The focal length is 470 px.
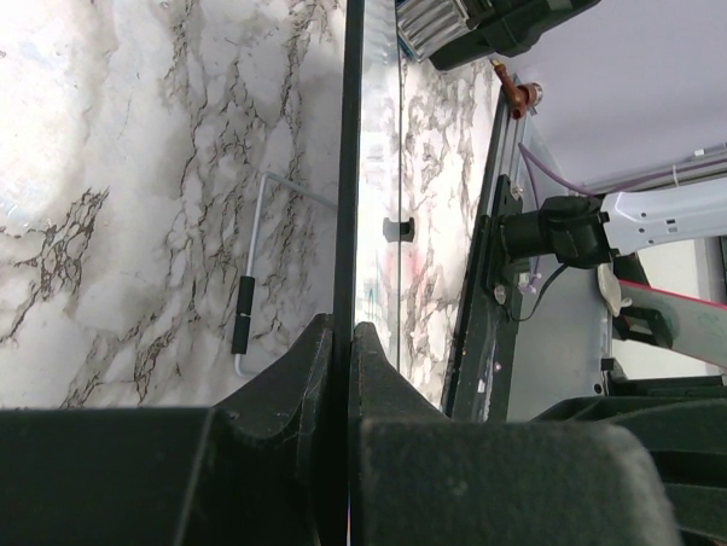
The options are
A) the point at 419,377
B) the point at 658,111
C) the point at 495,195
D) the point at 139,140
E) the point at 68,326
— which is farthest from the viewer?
the point at 658,111

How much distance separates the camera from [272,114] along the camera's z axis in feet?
1.199

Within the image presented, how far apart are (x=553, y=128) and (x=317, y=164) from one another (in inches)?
25.04

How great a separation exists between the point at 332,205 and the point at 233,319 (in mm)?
138

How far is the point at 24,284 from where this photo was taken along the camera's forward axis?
0.228 metres

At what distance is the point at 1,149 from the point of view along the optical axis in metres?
0.228

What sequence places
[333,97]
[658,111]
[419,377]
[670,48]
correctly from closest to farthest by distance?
[333,97] → [419,377] → [670,48] → [658,111]

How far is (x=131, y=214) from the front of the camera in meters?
0.273

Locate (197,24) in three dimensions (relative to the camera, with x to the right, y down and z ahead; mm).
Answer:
(-115, -171, 323)

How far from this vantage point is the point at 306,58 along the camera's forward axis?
40.2 cm

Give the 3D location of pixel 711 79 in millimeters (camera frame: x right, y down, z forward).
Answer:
(545, -303, 737)

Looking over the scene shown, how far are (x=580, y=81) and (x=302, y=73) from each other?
0.584m

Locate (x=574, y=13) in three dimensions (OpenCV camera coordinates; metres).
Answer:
(0.216, -0.265, 0.482)

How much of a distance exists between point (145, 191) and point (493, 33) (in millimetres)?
406

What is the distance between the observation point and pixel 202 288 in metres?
0.302

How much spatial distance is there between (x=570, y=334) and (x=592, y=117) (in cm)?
38.7

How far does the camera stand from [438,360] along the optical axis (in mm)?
513

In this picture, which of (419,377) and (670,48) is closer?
(419,377)

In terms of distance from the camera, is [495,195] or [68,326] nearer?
[68,326]

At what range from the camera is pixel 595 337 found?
3.210 feet

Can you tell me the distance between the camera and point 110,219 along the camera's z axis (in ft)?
0.864

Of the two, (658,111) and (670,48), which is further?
(658,111)

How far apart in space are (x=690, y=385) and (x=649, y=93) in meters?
0.712
